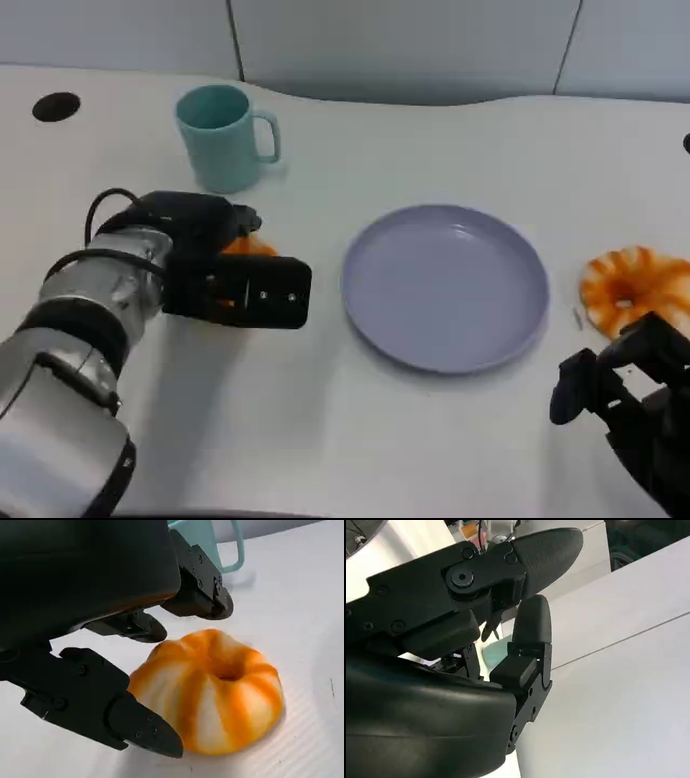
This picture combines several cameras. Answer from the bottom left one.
Along the camera's viewing axis, point column 222, row 581 is 32 cm out.
Of the pair the bread located at column 214, row 688 and point column 153, row 745, the one farther out is the bread located at column 214, row 688.
Point column 153, row 644 is at a depth of 27 cm.
From the lens, point column 294, row 734 is about 15 cm away.
The nearer to the camera, of point column 215, row 698 and point column 90, row 725, is point column 90, row 725.
